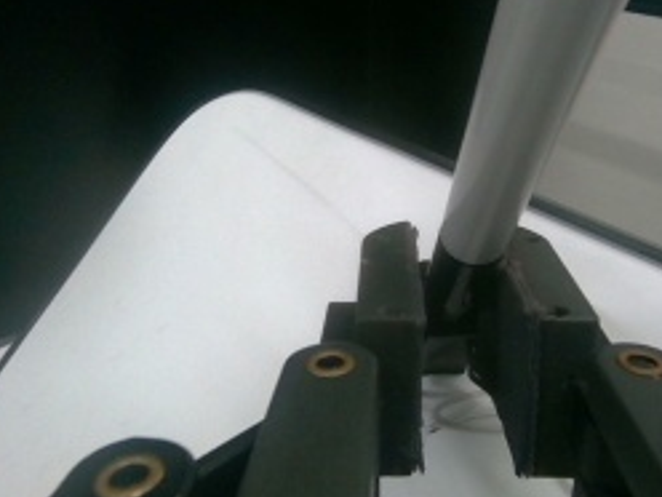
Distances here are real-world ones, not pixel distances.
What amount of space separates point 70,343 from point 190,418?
0.061 metres

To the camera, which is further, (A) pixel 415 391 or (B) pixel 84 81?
(B) pixel 84 81

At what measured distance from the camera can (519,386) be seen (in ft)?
0.252

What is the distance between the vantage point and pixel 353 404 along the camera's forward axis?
0.209 feet

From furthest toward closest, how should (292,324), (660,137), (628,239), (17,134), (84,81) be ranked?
(660,137) > (84,81) > (17,134) > (292,324) > (628,239)

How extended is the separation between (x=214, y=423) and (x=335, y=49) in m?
1.141

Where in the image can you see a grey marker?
(527, 68)

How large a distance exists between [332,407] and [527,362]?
0.091 feet

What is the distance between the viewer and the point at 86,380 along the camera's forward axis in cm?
18.1

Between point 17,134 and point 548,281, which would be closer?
point 548,281

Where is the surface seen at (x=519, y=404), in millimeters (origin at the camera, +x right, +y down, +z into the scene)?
(26, 21, 77)

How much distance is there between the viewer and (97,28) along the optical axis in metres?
0.680

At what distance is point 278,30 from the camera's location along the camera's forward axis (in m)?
1.003

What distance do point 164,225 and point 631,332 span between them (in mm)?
141

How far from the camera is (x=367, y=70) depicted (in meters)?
1.342

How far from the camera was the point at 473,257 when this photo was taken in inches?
3.41

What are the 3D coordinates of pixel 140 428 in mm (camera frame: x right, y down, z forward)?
(-50, 48, 161)

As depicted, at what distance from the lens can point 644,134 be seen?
1413 mm
